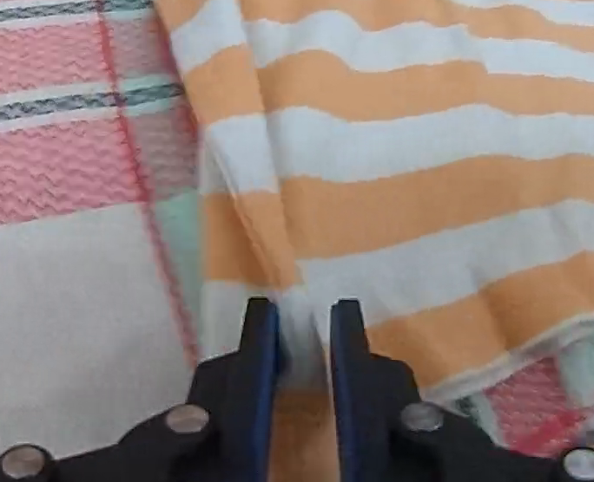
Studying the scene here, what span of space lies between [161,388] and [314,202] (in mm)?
73

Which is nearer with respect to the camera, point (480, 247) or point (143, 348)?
point (143, 348)

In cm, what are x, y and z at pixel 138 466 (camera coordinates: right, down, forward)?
(-2.3, 3.3, 7.0)

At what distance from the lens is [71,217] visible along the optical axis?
0.487ft

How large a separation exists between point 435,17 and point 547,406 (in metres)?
0.18

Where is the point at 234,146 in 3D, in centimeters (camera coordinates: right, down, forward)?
(-1.8, -2.7, 15.3)

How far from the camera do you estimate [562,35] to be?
0.27 meters

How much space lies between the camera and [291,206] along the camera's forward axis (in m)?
0.16

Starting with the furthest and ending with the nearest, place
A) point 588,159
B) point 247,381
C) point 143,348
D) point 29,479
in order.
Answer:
1. point 588,159
2. point 143,348
3. point 247,381
4. point 29,479

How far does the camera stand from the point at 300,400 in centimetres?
13.0

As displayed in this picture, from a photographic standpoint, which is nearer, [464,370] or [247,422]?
[247,422]

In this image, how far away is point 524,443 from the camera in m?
0.16

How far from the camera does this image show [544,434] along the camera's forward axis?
15.9 centimetres

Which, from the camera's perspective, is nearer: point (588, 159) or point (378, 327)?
point (378, 327)

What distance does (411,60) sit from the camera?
210 mm

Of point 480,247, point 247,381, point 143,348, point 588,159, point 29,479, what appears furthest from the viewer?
point 588,159

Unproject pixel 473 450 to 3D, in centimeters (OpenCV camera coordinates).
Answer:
(2.6, 3.2, 7.3)

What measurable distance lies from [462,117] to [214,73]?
10.2cm

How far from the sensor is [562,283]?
0.18 meters

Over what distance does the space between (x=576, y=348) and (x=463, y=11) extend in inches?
6.73

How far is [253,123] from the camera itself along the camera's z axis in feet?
0.52

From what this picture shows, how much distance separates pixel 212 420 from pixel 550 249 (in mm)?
153
